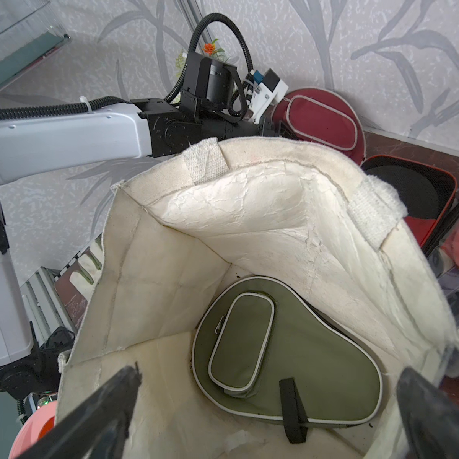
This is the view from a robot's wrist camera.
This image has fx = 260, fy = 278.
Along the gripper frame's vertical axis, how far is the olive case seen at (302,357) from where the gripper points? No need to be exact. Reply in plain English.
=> The up/down offset of the olive case seen at (302,357) from the tool axis, in the tool frame, is 0.24 m down.
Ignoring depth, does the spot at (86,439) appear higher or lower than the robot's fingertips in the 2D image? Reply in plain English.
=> The spot at (86,439) is lower in the 2D image.
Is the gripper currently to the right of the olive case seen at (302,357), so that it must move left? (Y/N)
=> N
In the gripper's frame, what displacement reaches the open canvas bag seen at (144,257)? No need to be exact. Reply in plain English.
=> In the gripper's own frame, the offset from the fingertips to the open canvas bag seen at (144,257) is 0.14 m to the left, 0.07 m down and 0.18 m forward.
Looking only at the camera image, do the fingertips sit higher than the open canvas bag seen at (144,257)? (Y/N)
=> N.
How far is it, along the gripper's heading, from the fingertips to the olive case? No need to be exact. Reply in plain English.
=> The approach-axis offset between the TCP and the olive case is 0.20 m.
